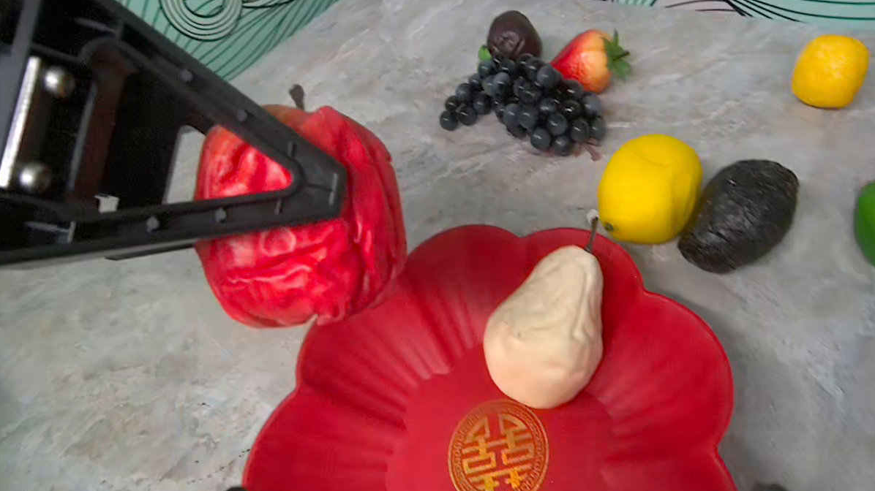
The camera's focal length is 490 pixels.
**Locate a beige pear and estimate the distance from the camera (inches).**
(546, 331), 10.3in

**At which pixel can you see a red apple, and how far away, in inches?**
(301, 233), 5.7in

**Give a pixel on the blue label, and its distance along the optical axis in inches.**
blue label not found

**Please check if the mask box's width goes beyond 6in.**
no mask box visible

